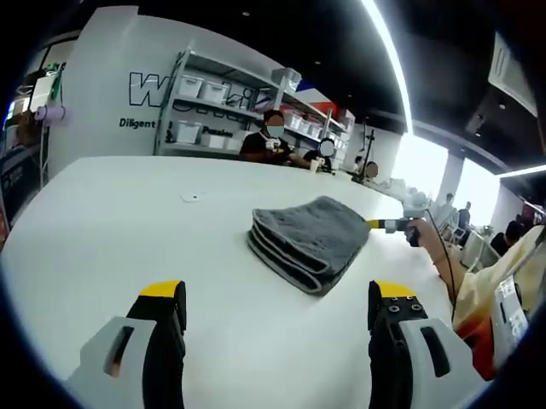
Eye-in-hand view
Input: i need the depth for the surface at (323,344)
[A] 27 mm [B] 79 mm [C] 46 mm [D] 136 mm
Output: D
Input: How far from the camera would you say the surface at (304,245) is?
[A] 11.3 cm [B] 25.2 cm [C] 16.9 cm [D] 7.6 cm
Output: B
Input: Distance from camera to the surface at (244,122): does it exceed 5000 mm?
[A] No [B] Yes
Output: A
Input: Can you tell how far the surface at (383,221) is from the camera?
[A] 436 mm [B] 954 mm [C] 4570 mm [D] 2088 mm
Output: A
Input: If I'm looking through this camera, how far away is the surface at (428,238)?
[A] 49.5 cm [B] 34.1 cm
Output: B
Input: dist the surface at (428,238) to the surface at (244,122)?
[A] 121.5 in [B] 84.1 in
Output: A
